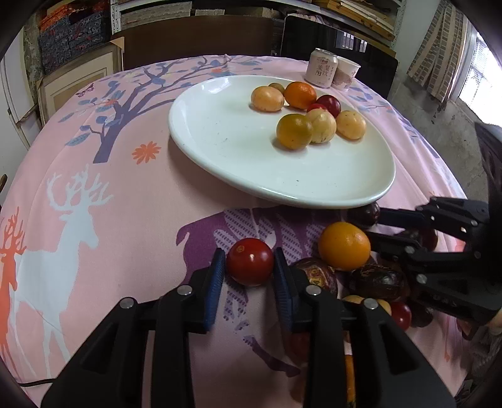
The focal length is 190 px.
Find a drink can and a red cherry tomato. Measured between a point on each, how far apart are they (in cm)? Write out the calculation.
Drink can: pixel (323, 62), depth ~ 30.8 cm
Red cherry tomato: pixel (250, 260), depth ~ 10.7 cm
Gap in the image plane ~ 37.8 cm
Depth gap = 30.8 - 10.7 = 20.1 cm
Total distance = sqrt(gap in the image plane**2 + depth gap**2) = sqrt(37.8**2 + 20.1**2) = 42.8 cm
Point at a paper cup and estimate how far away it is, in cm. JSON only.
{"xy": [347, 68], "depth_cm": 32.0}
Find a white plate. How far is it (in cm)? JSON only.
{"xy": [213, 123], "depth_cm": 20.1}
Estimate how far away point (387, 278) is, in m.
0.097
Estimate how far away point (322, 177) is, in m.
0.172
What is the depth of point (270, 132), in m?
0.205
